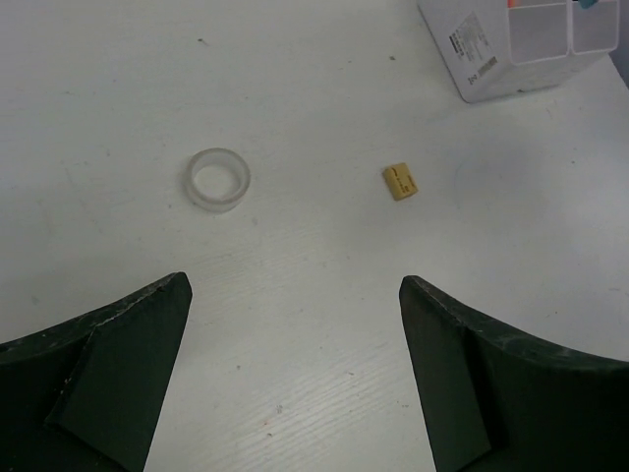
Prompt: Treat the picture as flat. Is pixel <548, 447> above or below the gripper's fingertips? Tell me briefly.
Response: Pixel <548, 447> appears below the gripper's fingertips in the picture.

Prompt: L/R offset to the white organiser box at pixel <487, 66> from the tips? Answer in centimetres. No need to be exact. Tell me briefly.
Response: Maybe 19cm to the right.

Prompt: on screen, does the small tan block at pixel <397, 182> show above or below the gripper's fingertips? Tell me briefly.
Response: The small tan block at pixel <397, 182> appears above the gripper's fingertips in the frame.

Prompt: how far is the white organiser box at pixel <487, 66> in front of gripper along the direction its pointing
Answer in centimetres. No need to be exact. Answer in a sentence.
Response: I'd say 32cm.

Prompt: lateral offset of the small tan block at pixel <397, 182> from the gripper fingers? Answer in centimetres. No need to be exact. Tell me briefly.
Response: Maybe 9cm to the right.

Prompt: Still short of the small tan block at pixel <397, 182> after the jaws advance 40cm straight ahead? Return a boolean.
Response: False

